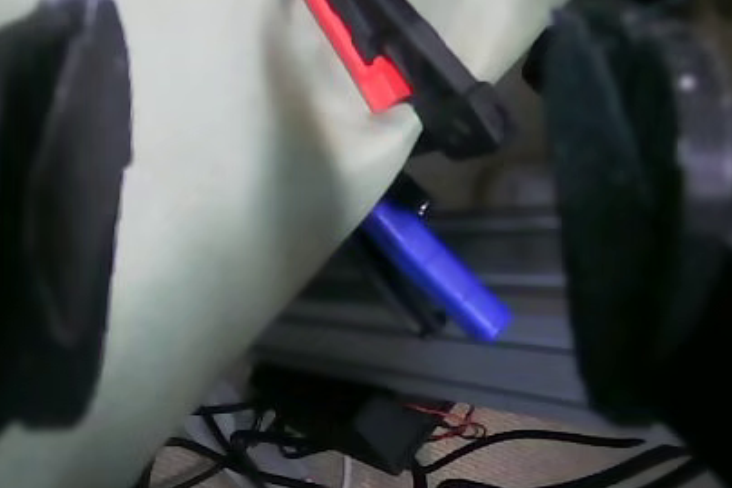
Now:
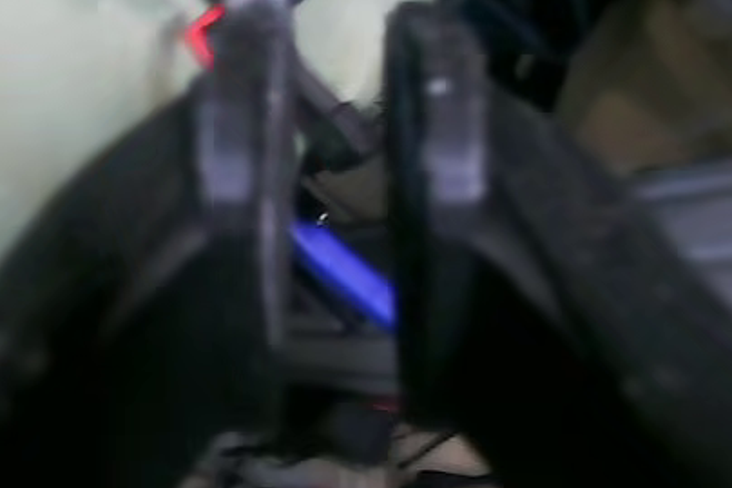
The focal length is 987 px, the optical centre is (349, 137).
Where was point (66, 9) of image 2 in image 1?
out of view
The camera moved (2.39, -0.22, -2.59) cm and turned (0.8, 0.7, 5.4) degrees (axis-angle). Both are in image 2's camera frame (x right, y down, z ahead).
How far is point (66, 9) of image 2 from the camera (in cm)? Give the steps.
In image 1: out of view, so can't triangulate
Estimated depth ≈ 22.0 cm
